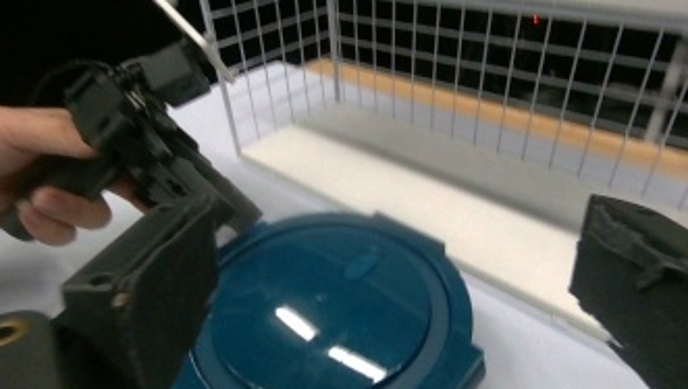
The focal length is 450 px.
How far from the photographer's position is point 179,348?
7.8 cm

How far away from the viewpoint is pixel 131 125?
0.779 ft

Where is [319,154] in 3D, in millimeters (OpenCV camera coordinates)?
(-25, -39, 453)

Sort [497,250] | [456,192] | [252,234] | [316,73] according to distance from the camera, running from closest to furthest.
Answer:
[252,234] < [497,250] < [456,192] < [316,73]

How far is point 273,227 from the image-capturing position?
0.897 feet

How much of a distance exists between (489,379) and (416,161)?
22.1 cm

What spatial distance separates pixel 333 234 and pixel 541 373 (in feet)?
0.478

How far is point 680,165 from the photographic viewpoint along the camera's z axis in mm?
412

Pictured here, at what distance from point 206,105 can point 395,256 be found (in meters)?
0.446

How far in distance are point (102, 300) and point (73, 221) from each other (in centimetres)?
24.7

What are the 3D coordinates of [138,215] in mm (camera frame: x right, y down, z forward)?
(-188, 19, 415)

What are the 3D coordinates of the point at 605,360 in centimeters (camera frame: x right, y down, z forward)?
(15.5, 9.9, 26.3)

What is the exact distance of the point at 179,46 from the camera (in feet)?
0.899

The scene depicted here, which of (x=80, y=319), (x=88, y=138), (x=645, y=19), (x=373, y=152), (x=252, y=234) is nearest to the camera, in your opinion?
(x=80, y=319)

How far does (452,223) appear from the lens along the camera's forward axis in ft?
1.159

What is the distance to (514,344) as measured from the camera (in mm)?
277

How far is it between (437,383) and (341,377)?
0.131 ft

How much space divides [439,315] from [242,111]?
43.7 cm

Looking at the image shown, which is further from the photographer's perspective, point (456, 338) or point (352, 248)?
point (352, 248)

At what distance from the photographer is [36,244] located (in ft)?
1.271

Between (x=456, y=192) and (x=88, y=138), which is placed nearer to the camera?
(x=88, y=138)

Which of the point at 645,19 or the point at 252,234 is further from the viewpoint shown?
the point at 252,234

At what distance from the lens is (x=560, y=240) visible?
328 mm
